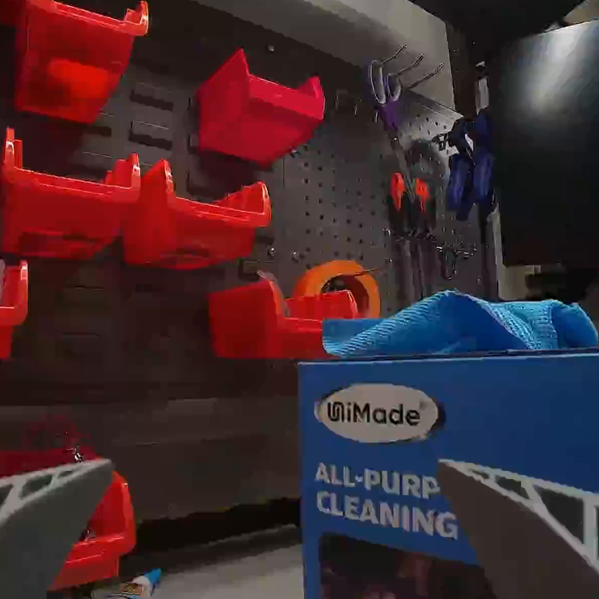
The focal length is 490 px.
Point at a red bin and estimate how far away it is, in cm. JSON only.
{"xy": [50, 216], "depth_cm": 37.0}
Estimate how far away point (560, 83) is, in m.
0.669
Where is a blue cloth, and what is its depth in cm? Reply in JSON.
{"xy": [451, 320], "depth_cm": 27.2}
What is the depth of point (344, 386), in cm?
20.7
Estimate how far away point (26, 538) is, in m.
0.079
